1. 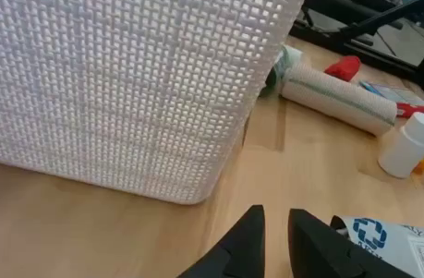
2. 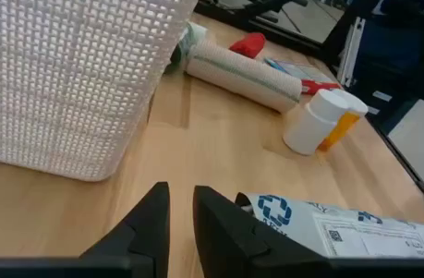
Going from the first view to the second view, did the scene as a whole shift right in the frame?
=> no
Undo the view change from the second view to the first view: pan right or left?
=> right
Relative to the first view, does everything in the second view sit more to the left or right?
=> left
